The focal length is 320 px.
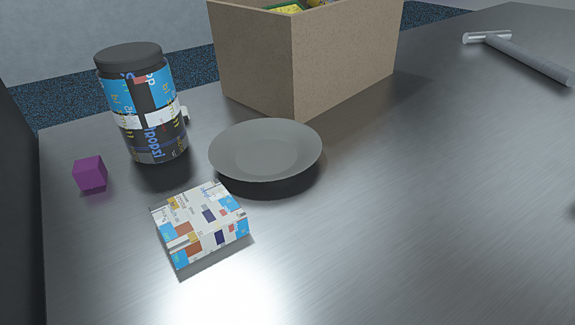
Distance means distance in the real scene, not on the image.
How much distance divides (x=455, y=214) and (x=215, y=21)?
1.539 feet

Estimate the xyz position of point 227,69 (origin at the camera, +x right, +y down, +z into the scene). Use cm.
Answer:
(-10.9, -17.0, 59.2)

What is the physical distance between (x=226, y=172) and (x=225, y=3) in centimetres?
28.8

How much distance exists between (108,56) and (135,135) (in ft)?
0.330

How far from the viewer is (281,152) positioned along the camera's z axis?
46.7 centimetres

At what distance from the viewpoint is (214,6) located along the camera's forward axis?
1.753 feet

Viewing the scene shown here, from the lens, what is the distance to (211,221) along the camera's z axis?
12.98 inches

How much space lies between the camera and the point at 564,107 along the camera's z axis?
21.40 inches

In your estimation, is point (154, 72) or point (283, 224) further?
point (154, 72)

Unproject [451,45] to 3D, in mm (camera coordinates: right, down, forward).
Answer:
(415, -298, 822)

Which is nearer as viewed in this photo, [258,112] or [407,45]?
[258,112]

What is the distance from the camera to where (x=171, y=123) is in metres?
0.445

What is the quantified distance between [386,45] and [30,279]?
638 mm

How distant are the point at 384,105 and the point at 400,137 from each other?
0.106 m

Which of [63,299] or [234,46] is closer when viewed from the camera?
[63,299]

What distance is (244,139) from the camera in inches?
19.37

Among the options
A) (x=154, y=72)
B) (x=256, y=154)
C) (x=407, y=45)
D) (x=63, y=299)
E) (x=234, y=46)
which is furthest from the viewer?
(x=407, y=45)

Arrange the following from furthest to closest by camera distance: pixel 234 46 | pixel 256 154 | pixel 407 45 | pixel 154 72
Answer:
pixel 407 45, pixel 234 46, pixel 256 154, pixel 154 72

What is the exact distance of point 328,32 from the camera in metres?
0.492

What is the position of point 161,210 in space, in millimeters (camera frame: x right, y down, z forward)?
(-134, 51, 346)

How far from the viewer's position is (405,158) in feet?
1.474

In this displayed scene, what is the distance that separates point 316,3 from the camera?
1.991ft

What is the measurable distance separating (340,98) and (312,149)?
181mm
